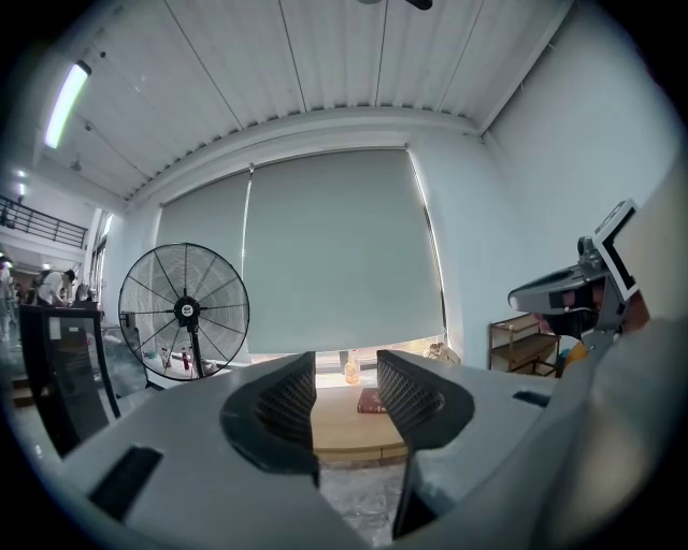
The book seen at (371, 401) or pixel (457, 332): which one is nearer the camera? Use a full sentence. In the comparison between the book seen at (371, 401) and pixel (457, 332), the closer to the camera is the book seen at (371, 401).
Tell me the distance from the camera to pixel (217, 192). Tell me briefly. From the lens, pixel (217, 192) is about 1.50 m away.
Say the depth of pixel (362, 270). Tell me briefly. Pixel (362, 270) lies at roughly 1.31 m from the camera.
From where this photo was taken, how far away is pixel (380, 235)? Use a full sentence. From the viewpoint of this photo, pixel (380, 235) is 1.35 m away.
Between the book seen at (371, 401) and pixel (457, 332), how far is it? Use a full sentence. The segment joining pixel (457, 332) and the book seen at (371, 401) has a length of 0.88 m.
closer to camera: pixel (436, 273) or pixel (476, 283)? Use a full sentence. Comparing how far pixel (436, 273) and pixel (476, 283) are from the camera, the nearer is pixel (476, 283).
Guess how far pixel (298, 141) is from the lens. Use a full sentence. The estimated depth of pixel (298, 141) from the camera is 1.34 m.
